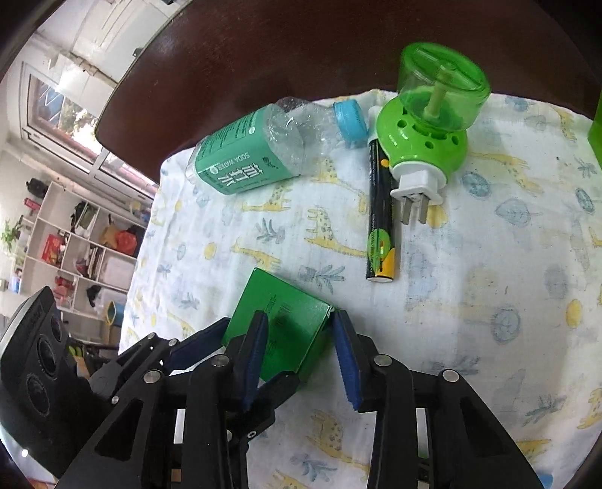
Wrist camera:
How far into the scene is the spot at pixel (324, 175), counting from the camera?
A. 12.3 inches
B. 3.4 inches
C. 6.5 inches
C. 6.5 inches

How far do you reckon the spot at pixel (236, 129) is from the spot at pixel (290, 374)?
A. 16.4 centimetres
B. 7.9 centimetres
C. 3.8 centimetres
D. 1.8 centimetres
A. 16.4 centimetres

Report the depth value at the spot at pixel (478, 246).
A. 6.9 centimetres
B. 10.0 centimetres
B. 10.0 centimetres

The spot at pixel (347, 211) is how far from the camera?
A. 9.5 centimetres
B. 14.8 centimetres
B. 14.8 centimetres

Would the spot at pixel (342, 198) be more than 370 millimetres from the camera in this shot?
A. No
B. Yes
A. No

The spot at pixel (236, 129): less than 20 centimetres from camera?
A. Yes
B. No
A. Yes

